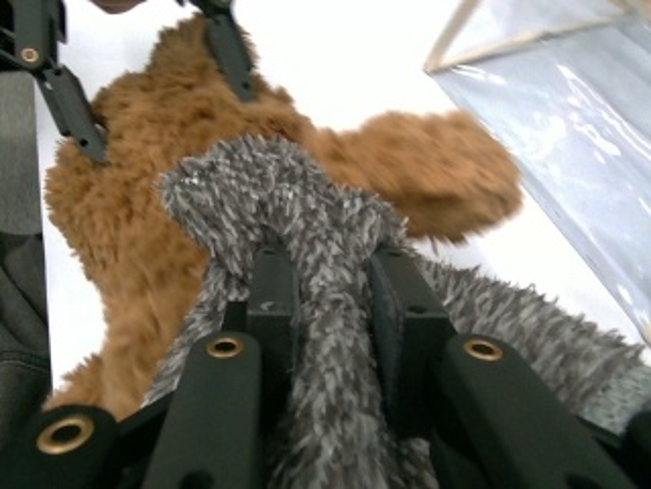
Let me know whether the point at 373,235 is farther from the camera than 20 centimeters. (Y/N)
N
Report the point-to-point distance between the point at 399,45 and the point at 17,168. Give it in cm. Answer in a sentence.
A straight line from the point at 399,45 to the point at 17,168 would be 124.4 centimeters long.
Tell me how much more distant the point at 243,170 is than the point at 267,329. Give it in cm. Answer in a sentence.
Relative to the camera, the point at 243,170 is deeper than the point at 267,329 by 5.1 centimeters.
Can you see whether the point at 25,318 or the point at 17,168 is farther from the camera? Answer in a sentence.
Out of the point at 25,318 and the point at 17,168, the one further from the camera is the point at 17,168.
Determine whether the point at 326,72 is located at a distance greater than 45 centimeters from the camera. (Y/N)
N
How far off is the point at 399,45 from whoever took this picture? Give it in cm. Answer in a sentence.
The point at 399,45 sits 38.2 centimeters from the camera.
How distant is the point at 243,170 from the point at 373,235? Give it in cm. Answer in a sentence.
The point at 243,170 lies at a distance from the point at 373,235 of about 4.3 centimeters.
